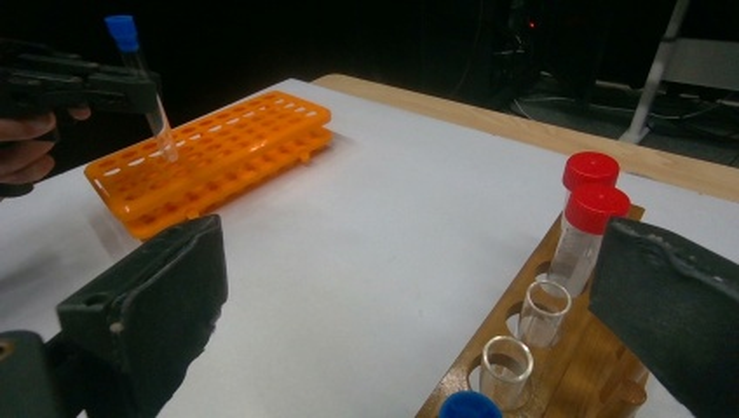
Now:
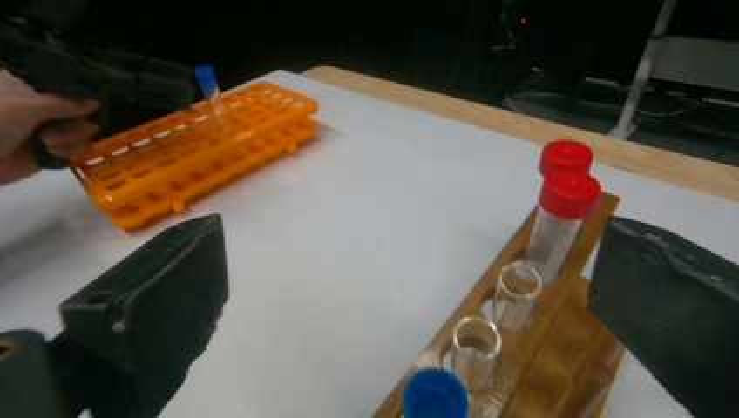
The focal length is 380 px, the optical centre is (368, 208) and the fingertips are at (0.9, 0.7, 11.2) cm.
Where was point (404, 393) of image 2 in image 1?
[439, 416]
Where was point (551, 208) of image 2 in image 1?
[579, 222]
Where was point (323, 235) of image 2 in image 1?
[338, 246]
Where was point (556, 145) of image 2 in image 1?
[581, 157]
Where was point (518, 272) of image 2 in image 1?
[546, 288]
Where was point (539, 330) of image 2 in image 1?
[567, 347]
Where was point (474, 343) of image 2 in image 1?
[502, 361]
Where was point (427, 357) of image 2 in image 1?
[455, 375]
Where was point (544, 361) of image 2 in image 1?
[570, 377]
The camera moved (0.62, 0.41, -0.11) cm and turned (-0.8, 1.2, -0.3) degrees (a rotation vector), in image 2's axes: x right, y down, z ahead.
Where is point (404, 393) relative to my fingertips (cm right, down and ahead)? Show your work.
In image 1: (439, 416)
Lens distortion: small
Corrected for the turn = (439, 416) rotated by (0.8, -1.2, 0.3) degrees = (429, 409)
Shift in x = 429 − 404 = 25 px
Pixels from centre = 429 − 368 = 61 px
Depth = (focal length × move right − pixels from centre × move ahead) / shift = (380 × 0.62 − 61 × (-0.11)) / 25 = (235.6 − (-6.71)) / 25 = 242.31 / 25 = 9.7 cm
Right of the camera = (x − centre x) × depth / focal length = (404 − 368) × 9.7 / 380 = 0.9 cm
Down from the camera = (y − centre y) × depth / focal length = (393 − 208) × 9.7 / 380 = 4.7 cm
Offset = (right, down, depth) − fingertips = (0.9, 4.7, 9.7) − (0.9, 0.7, 11.2) = (0.0, 4.0, -1.5) cm
Is that point where the fingertips would close? no
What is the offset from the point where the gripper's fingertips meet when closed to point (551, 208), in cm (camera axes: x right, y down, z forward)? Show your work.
In image 1: (579, 222)
Lens distortion: small
Corrected for the turn = (579, 222) rotated by (0.8, -1.2, 0.3) degrees = (569, 218)
Shift in x = 569 − 551 = 18 px
Pixels from centre = 569 − 368 = 201 px
Depth = (focal length × move right − pixels from centre × move ahead) / shift = (380 × 0.62 − 201 × (-0.11)) / 18 = (235.6 − (-22.11)) / 18 = 257.71 / 18 = 14.3 cm
Right of the camera = (x − centre x) × depth / focal length = (551 − 368) × 14.3 / 380 = 6.9 cm
Down from the camera = (y − centre y) × depth / focal length = (208 − 208) × 14.3 / 380 = 0.0 cm
Offset = (right, down, depth) − fingertips = (6.9, 0.0, 14.3) − (0.9, 0.7, 11.2) = (6.0, -0.7, 3.1) cm
Is that point where the fingertips would close? no
